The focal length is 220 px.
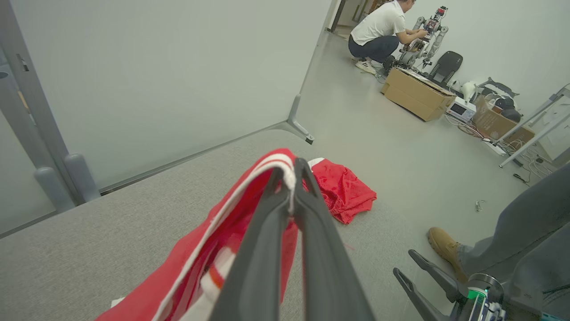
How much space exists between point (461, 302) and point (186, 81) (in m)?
0.773

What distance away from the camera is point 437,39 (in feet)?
10.264

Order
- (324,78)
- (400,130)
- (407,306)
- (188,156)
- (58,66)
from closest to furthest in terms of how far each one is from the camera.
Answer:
1. (407,306)
2. (58,66)
3. (188,156)
4. (400,130)
5. (324,78)

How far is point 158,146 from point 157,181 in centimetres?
36.2

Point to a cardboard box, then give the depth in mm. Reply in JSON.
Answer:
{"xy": [416, 93], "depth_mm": 2204}

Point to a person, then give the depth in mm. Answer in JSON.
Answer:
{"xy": [378, 31], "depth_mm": 2834}

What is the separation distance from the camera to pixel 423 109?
86.03 inches

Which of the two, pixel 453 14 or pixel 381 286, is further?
pixel 453 14

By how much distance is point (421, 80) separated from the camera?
7.151 feet

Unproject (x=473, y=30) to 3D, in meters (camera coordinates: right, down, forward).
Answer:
(2.686, -1.758, 2.914)

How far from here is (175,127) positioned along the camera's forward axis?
0.728 metres

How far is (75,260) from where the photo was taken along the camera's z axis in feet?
0.904

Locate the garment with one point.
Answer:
(214, 240)

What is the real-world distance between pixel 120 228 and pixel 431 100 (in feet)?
8.381

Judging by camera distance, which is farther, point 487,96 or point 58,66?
point 487,96

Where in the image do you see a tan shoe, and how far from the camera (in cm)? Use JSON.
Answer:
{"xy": [443, 243], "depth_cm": 88.3}

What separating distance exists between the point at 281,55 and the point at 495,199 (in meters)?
1.731

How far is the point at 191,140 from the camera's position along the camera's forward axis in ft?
2.672

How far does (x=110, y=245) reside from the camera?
0.988 feet

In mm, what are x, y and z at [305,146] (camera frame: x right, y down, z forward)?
(64, -24, 640)

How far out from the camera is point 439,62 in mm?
3246
